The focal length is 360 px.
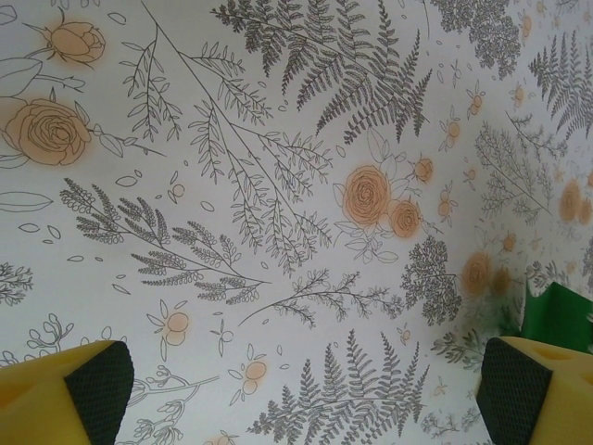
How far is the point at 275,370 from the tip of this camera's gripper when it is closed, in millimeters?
138

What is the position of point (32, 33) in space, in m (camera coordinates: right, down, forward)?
(-0.106, -0.075, 0.142)

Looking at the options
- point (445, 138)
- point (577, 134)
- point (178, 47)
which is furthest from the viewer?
point (577, 134)

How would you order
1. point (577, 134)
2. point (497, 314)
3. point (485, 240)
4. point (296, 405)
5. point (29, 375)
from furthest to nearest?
1. point (577, 134)
2. point (497, 314)
3. point (485, 240)
4. point (296, 405)
5. point (29, 375)

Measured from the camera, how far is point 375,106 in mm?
236

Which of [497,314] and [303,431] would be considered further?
[497,314]

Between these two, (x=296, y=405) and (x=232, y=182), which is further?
(x=296, y=405)

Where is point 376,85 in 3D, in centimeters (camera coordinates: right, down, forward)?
(5.0, -8.9, 23.4)

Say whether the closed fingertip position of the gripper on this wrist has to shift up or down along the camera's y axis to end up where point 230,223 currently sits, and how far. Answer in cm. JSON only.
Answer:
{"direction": "up", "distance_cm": 3.4}

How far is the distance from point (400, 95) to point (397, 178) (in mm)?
57

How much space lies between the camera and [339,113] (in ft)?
0.73

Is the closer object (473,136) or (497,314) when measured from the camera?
(473,136)

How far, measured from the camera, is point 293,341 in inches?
8.80

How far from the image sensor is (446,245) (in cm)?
28.9

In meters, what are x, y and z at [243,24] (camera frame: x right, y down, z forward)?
(-0.029, -0.102, 0.185)

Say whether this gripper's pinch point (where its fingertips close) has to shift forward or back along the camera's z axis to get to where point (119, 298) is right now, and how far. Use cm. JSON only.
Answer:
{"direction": "forward", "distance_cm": 7.6}

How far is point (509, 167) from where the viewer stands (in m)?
0.32

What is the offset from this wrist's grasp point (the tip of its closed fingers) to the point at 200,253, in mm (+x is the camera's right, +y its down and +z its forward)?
(-53, -19, 94)

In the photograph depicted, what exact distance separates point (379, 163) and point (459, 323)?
0.17 metres

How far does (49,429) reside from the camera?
0.217 ft

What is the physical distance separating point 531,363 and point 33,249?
0.18 m

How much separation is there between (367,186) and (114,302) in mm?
162

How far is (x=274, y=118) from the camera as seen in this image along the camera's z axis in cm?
20.0

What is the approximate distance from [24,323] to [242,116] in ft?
0.45

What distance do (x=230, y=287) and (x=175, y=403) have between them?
0.07m

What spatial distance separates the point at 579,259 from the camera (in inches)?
16.47

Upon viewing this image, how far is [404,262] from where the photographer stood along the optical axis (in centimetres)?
26.6
